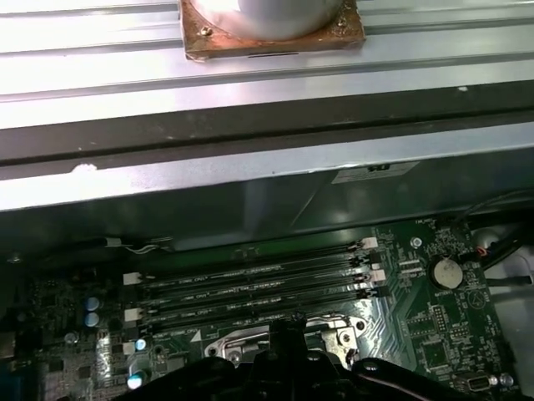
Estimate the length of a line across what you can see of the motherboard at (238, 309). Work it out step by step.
Real size ≈ 30.8 cm
Edge pixels: (17, 310), (494, 309)
Apparent size = √((494 − 17)² + (310 − 309)²) = 477 px
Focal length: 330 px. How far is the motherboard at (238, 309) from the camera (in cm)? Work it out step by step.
Depth = focal length × real size ÷ apparent size = 330 × 30.8 ÷ 477 = 21.3 cm
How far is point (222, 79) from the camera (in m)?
0.276
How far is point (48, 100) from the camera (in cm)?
25.4
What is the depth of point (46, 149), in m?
0.072
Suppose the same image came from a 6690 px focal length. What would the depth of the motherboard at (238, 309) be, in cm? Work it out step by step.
Depth = focal length × real size ÷ apparent size = 6690 × 30.8 ÷ 477 = 432.0 cm
